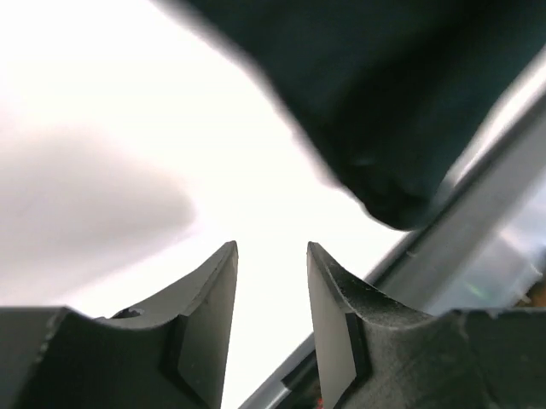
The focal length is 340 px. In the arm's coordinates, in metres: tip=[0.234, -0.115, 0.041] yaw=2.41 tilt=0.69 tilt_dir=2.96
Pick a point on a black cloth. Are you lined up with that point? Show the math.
Black cloth: at (389, 83)
Where the gripper would land if it went straight down: (238, 217)
Gap right in the image ~ 0.087 m
Gap up in the image ~ 0.057 m
Image right, in the arm's axes = (cos(yaw), sin(yaw)) = (cos(2.41), sin(2.41)) = (-0.744, 0.668)
Image up, in the arm's axes = (-sin(yaw), cos(yaw)) = (-0.668, -0.744)
Move = gap right * image right + gap up * image up = 0.087 * (-0.744, 0.668) + 0.057 * (-0.668, -0.744) = (-0.103, 0.016) m
Goal = tip + move = (0.234, -0.115) + (-0.103, 0.016) = (0.131, -0.099) m
Distance to move = sqrt((-0.103)**2 + 0.016**2) = 0.104 m
Lined up (within 0.02 m)? 0.104 >= 0.02, so no
